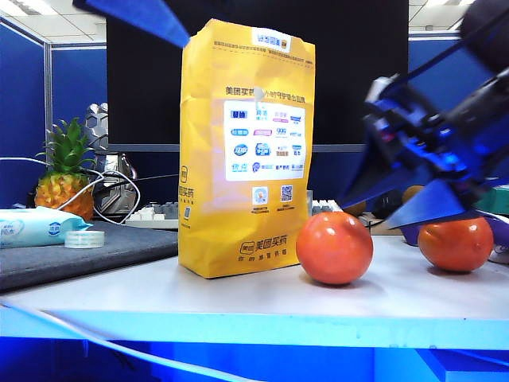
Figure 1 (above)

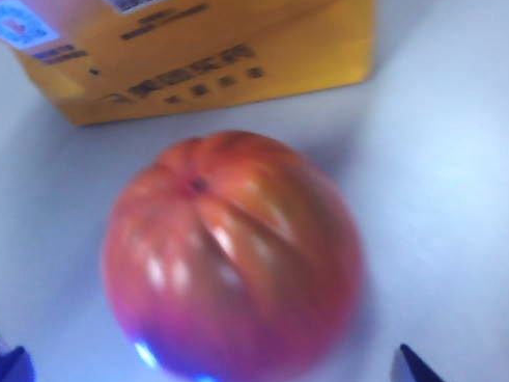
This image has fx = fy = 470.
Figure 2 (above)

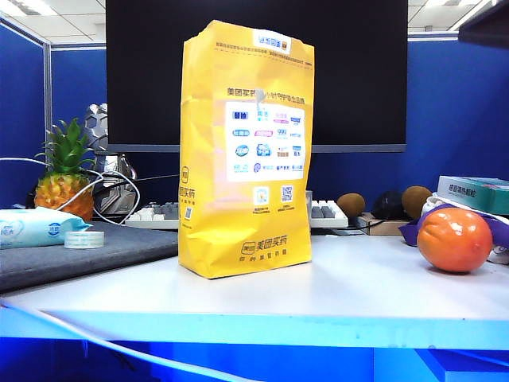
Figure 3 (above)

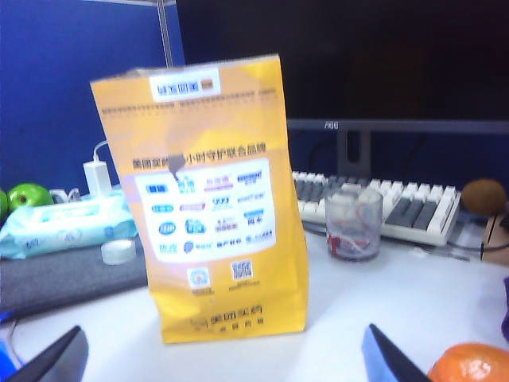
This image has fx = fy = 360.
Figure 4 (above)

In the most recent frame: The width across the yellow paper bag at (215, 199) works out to 14.6 centimeters.
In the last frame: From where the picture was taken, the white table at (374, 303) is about 42.3 centimeters away.
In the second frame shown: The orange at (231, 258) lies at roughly 11.1 centimeters from the camera.
